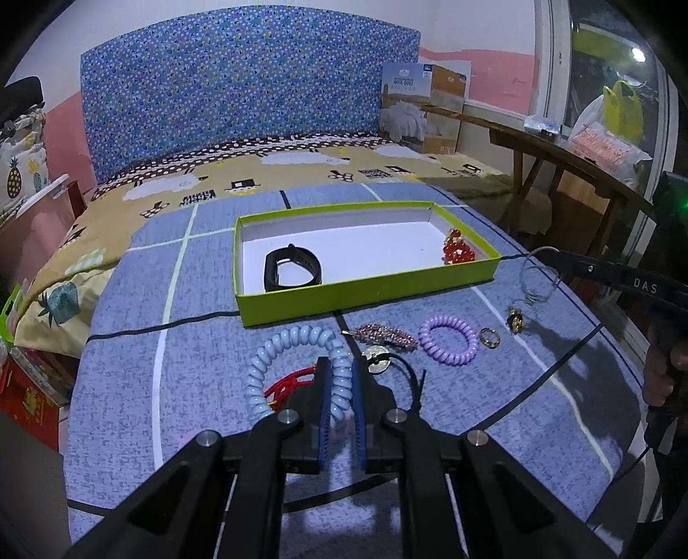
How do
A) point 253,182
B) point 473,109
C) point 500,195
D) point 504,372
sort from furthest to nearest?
point 473,109, point 500,195, point 253,182, point 504,372

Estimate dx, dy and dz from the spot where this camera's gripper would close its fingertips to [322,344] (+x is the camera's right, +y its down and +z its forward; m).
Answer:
(-0.009, -0.009, 0.010)

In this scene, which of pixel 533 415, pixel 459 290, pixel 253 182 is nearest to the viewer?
pixel 533 415

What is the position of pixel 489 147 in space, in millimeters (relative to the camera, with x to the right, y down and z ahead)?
(814, -811, 1112)

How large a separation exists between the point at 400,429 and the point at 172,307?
0.776 feet

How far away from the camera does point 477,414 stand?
0.157 m

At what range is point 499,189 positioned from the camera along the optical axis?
0.791 metres

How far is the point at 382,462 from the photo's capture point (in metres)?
0.061

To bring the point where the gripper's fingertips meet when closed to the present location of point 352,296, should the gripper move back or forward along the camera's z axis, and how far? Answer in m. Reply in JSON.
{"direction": "forward", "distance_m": 0.093}

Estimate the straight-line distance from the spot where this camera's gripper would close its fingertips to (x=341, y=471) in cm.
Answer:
6.7

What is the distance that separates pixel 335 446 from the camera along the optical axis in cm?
14.2

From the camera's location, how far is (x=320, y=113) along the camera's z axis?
4.023 ft

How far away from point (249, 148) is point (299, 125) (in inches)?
13.69

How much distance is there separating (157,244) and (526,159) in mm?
1186

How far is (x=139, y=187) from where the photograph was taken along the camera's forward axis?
2.389 feet

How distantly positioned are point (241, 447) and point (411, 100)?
1.518 metres

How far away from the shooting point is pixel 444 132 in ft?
3.813

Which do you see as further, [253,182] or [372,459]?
[253,182]

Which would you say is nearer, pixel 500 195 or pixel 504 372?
pixel 504 372

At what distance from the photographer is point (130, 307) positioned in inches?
8.35

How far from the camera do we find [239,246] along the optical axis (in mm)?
276

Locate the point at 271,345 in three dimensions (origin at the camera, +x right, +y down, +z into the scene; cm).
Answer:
(-3.7, 2.7, 13.6)

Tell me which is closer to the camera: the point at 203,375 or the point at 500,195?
the point at 203,375

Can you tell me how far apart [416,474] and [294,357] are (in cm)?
15.0

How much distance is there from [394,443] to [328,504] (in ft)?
0.294

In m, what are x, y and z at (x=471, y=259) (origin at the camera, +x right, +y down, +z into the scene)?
(0.155, -0.042, 0.286)

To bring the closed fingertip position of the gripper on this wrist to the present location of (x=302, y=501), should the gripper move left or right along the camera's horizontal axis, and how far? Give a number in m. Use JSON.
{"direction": "left", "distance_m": 0.021}
